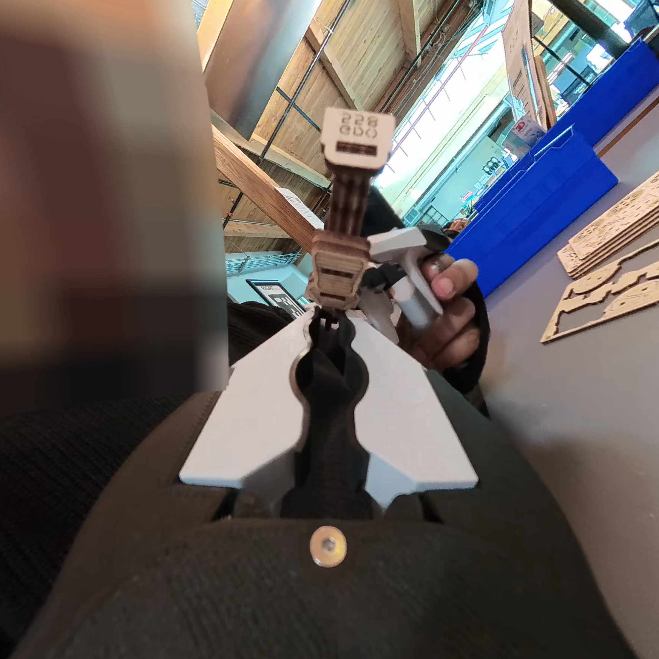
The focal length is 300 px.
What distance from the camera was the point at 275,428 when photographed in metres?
0.07

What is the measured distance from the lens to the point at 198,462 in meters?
0.07

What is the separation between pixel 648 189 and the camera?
30.4 cm

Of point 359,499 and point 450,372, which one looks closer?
point 359,499

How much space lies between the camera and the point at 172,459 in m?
0.07

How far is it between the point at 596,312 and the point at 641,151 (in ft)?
1.31

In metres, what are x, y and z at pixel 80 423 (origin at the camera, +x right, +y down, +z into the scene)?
(-0.173, 0.066, 0.210)

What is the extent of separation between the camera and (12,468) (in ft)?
0.58

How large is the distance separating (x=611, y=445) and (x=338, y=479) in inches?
6.90

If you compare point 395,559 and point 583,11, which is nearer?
point 395,559

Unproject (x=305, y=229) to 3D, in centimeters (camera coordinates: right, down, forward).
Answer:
(-16.2, -66.2, 205.7)

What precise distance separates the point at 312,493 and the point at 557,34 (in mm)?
6962

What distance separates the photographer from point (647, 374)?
6.43 inches

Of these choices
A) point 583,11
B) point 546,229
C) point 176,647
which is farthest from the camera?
point 583,11

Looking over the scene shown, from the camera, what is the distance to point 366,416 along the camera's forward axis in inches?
3.06

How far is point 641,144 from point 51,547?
0.82 metres

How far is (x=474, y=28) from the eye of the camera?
5085 millimetres

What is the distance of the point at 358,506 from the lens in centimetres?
22.0

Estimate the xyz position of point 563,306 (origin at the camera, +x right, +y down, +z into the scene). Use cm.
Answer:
(21.9, -2.0, 28.5)

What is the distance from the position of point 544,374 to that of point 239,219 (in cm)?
533.6

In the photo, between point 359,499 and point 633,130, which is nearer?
point 359,499

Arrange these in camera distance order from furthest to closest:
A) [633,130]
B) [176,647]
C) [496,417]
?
[633,130], [496,417], [176,647]

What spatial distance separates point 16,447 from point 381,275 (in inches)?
10.63
